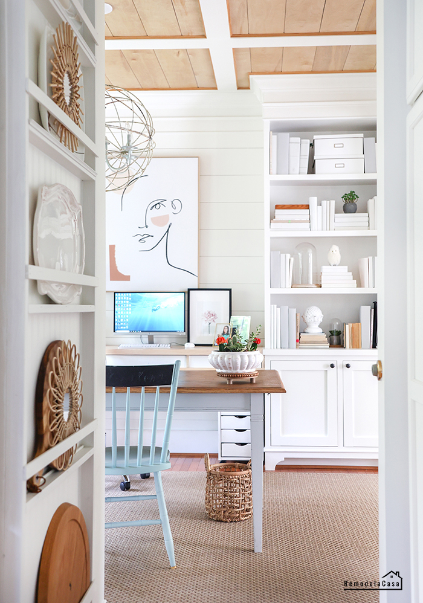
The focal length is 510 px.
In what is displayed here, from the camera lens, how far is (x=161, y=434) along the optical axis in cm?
380

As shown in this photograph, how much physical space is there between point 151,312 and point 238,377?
161 cm

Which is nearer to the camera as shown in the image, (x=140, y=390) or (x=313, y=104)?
(x=140, y=390)

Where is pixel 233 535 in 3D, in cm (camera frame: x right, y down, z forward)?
(11, 114, 249)

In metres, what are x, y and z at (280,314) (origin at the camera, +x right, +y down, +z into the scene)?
(0.50, 0.09, 3.72)

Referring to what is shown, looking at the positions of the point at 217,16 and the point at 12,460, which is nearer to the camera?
the point at 12,460

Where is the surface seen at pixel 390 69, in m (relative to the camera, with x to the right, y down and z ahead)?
(0.58, -0.75, 1.64)

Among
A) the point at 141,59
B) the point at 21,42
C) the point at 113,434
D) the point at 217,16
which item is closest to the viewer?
the point at 21,42

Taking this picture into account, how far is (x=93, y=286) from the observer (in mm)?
1467

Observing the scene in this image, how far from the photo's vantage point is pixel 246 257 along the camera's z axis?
4.14m

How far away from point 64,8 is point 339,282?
2.82m

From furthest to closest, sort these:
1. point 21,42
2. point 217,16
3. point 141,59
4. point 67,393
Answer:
point 141,59 > point 217,16 > point 67,393 > point 21,42

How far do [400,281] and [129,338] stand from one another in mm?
2813

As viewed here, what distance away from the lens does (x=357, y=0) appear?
2758 millimetres

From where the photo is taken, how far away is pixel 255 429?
2.37 m

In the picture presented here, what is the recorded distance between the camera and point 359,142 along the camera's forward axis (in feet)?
12.2

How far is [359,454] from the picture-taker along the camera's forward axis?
3592mm

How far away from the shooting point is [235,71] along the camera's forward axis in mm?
3697

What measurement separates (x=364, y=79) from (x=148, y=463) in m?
3.02

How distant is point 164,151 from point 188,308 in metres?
1.30

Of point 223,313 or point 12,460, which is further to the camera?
point 223,313

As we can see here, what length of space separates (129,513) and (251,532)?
0.71 m

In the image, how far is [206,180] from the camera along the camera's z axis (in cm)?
416
